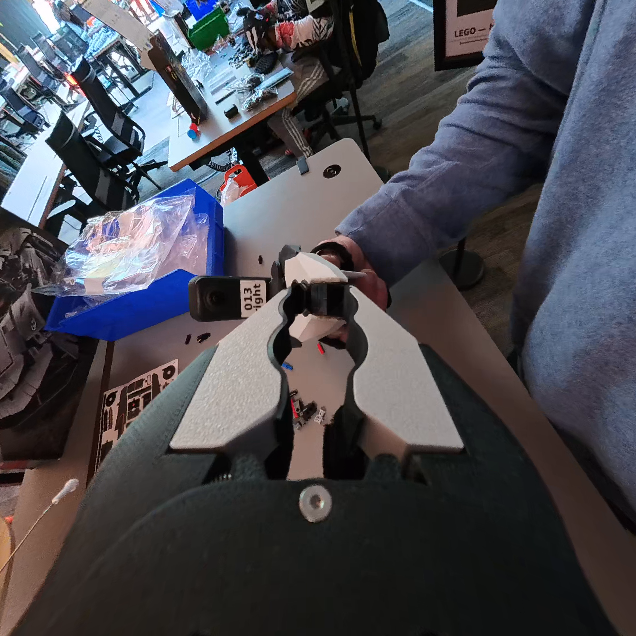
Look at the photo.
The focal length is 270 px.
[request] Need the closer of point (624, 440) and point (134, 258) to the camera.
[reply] point (624, 440)
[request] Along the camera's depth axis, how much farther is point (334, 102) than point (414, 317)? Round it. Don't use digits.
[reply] one hundred ninety centimetres
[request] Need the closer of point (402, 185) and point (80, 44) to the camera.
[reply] point (402, 185)
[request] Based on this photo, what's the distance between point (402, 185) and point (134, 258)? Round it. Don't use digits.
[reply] thirty-nine centimetres
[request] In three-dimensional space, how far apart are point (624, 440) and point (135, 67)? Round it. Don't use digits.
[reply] seven hundred thirty-seven centimetres
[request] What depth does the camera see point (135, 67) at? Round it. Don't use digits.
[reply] four hundred seventy-nine centimetres
